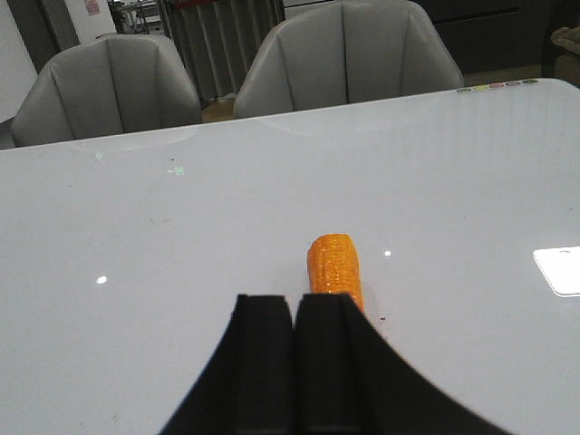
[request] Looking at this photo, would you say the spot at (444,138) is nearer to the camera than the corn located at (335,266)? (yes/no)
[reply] No.
